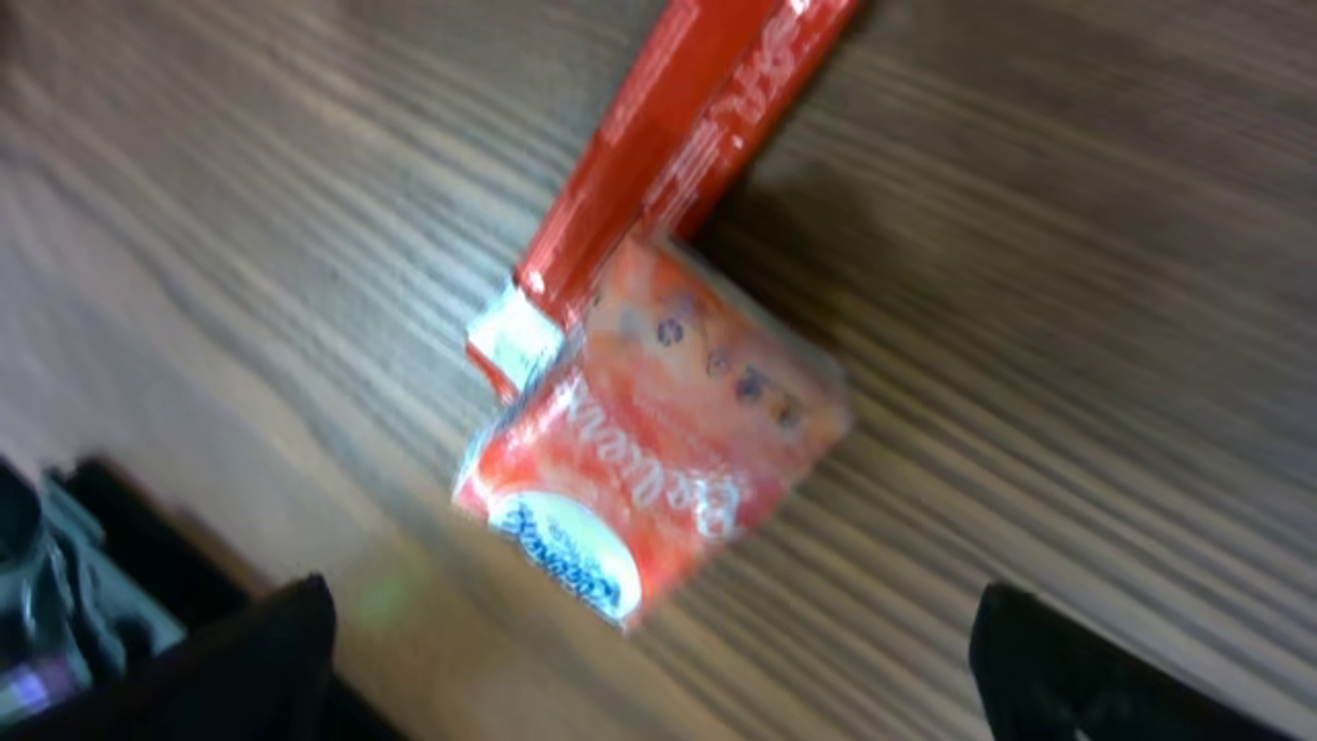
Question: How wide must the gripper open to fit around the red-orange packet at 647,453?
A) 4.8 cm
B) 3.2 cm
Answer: A)

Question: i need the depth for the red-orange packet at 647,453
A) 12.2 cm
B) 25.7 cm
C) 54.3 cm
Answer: A)

